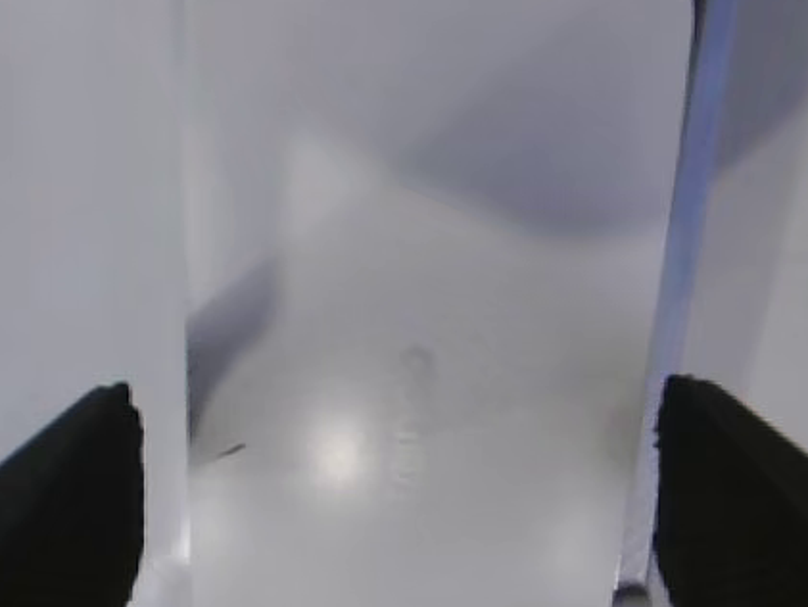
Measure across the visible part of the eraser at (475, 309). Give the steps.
True size ~ 6.0 cm
Edge pixels: (202, 309), (653, 309)
Size in the image = 653 - 202 = 451 px
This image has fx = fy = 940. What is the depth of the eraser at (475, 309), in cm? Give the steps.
Depth = focal length * true size / size in the image = 940 * 6.0 / 451 = 12.5 cm
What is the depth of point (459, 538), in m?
0.14
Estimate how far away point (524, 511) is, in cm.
13.4
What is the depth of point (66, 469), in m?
0.10
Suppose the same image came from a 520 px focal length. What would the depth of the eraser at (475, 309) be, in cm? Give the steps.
Depth = focal length * true size / size in the image = 520 * 6.0 / 451 = 6.9 cm
